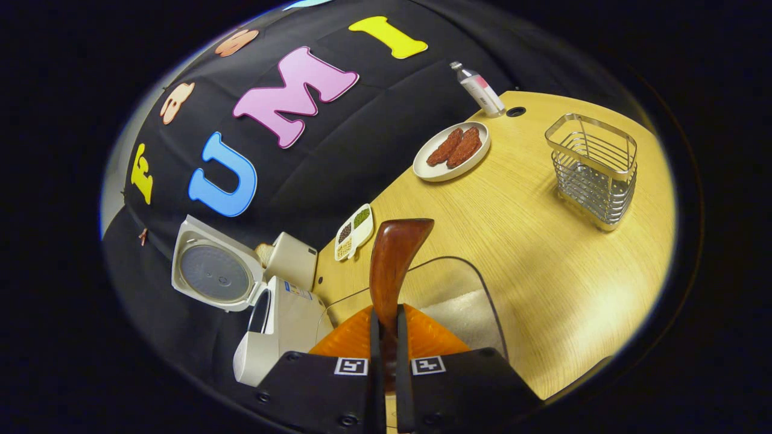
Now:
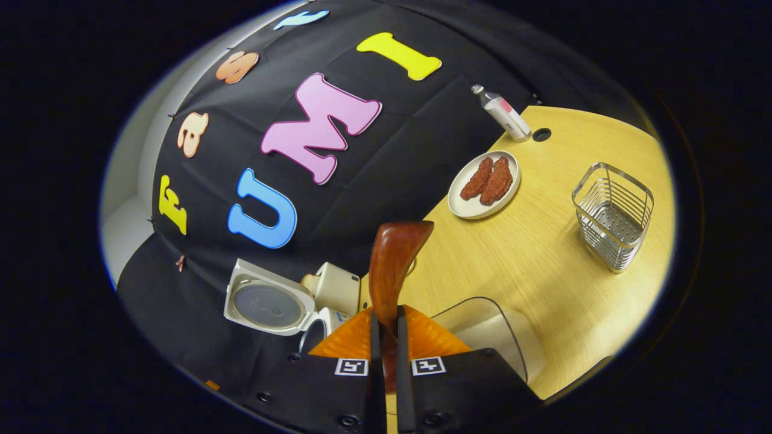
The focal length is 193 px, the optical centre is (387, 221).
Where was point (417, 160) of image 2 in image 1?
[386, 130]
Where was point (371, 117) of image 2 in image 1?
[346, 87]
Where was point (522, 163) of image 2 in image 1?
[493, 132]
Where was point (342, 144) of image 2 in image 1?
[313, 110]
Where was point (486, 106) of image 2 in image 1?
[462, 81]
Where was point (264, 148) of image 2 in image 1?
[236, 112]
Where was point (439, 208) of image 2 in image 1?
[404, 175]
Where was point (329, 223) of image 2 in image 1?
[288, 191]
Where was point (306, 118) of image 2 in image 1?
[283, 85]
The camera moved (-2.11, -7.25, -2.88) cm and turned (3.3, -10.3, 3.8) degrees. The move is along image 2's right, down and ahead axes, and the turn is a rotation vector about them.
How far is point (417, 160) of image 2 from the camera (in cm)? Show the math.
Match in image 1: (386, 130)
Lens distortion: too large to triangulate
Estimated depth ≈ 59.4 cm
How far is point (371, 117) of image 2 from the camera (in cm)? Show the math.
Match in image 1: (346, 87)
Lens distortion: too large to triangulate
Estimated depth ≈ 52.0 cm
